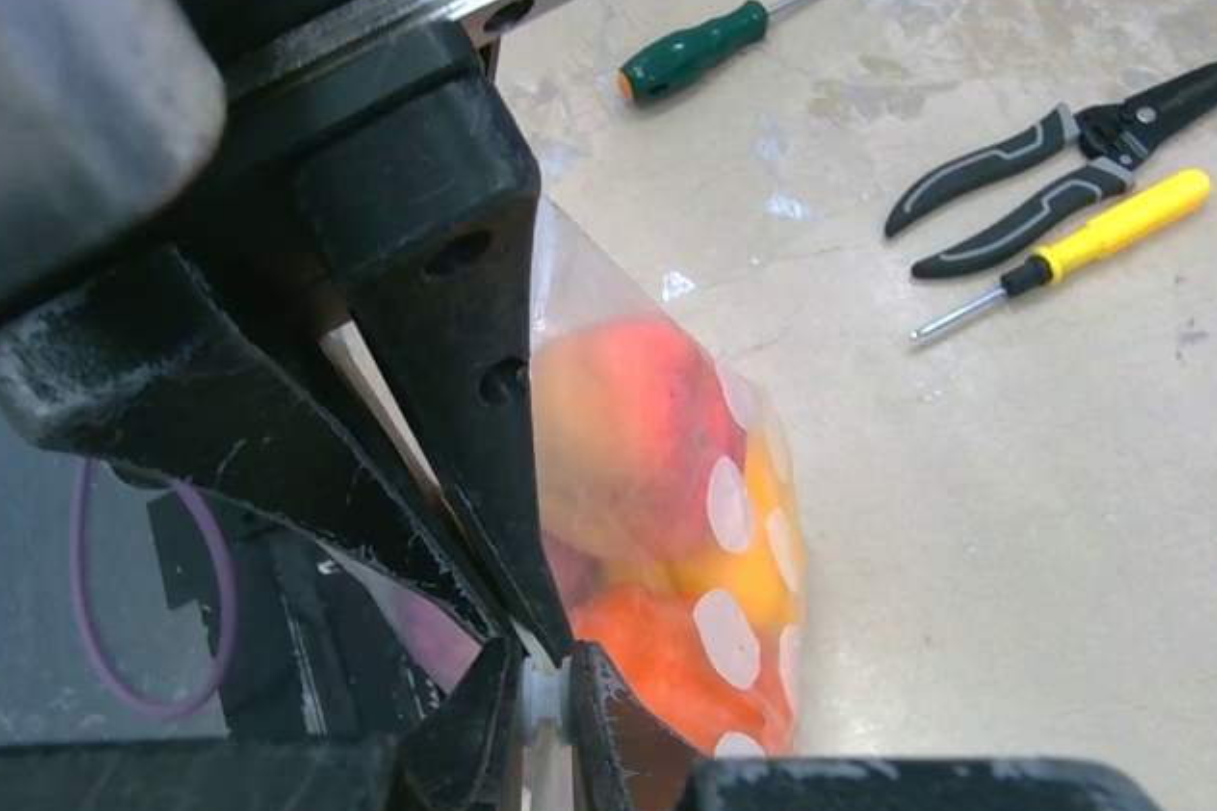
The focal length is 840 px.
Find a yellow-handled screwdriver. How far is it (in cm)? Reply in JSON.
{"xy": [1167, 201], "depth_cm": 37.2}
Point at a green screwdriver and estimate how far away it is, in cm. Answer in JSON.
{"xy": [692, 51], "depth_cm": 45.4}
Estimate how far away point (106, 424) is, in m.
0.080
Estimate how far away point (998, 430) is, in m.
0.377
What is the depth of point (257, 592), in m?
0.439
